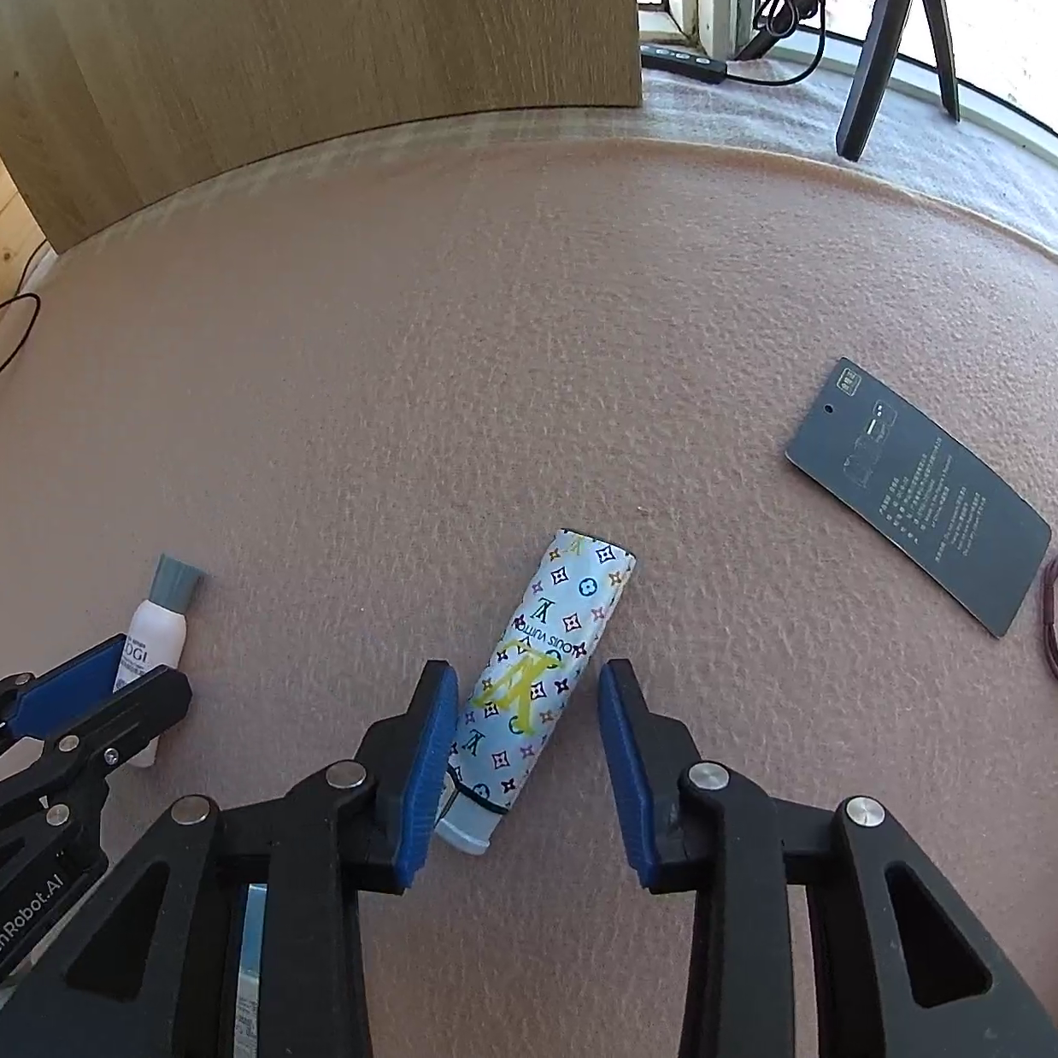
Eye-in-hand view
When the wrist drifts right in the image from above the patterned lighter, is it going toward or away from the card at (921, 495)? toward
Should I tell a person facing the camera to turn to their right from the patterned lighter to find the card at (921, 495)? no
Cropping slivers off the image's upper edge, which object is lost sooner, the card at (921, 495) or the patterned lighter? the card
Zoomed in at the bottom of this image and scrolling up, which of the card at (921, 495) or the patterned lighter comes into view first? the patterned lighter
